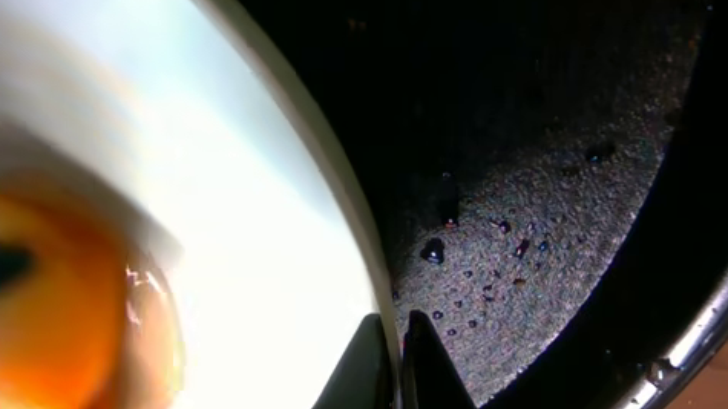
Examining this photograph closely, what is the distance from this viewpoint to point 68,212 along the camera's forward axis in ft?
0.40

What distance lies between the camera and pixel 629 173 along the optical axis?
0.10 metres

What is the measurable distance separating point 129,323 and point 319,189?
6.5cm

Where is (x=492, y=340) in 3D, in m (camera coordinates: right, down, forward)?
(0.032, 0.034, 0.124)

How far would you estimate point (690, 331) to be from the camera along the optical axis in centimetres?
9.2

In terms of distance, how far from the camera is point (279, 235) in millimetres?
112

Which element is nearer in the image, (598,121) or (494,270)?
(598,121)

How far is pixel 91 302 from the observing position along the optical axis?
0.12 m

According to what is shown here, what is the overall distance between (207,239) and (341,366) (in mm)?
56

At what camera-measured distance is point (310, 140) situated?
10.2cm

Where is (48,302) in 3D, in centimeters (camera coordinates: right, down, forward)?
(-7.0, 2.2, 11.5)

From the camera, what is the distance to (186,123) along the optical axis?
0.10 metres

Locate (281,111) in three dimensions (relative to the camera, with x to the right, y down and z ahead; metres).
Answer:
(-0.016, -0.019, 0.100)

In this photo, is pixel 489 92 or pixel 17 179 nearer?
pixel 489 92

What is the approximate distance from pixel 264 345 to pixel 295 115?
0.06 metres

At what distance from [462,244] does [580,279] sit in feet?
0.09

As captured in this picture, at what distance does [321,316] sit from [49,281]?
0.06 meters

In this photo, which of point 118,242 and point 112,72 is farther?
point 118,242

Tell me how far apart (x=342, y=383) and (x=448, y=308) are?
58 millimetres

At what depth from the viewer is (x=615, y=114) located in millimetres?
90

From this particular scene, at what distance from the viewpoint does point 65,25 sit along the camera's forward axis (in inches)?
3.94
